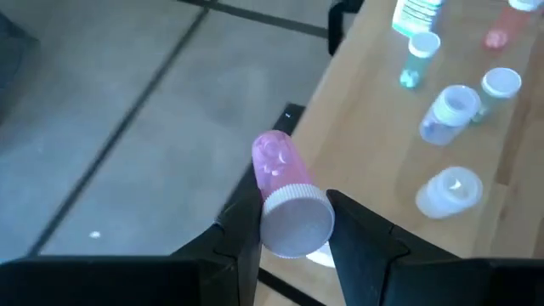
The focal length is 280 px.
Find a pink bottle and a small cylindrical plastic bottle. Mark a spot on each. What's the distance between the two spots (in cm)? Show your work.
Pink bottle: at (297, 219), depth: about 8.8 cm
Small cylindrical plastic bottle: at (454, 107), depth: about 23.9 cm
Gap in the image plane: about 16.3 cm
Depth gap = 23.9 - 8.8 = 15.1 cm
Distance = sqrt(gap in the image plane^2 + depth gap^2) = sqrt(16.3^2 + 15.1^2) = 22.2 cm
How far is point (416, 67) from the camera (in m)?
0.28
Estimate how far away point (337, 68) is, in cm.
33.3
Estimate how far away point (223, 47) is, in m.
1.65
